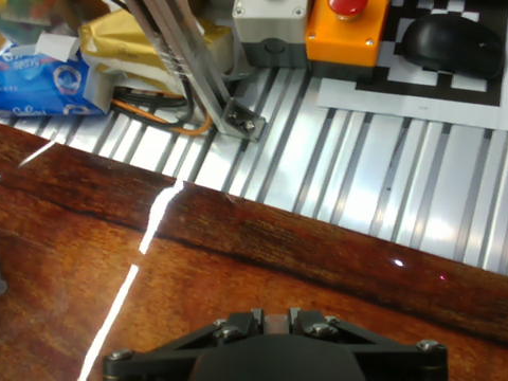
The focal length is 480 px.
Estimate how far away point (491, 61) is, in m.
0.500
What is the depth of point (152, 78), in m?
0.526
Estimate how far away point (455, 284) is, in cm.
43.8
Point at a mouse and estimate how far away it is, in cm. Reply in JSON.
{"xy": [451, 43], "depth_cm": 49.8}
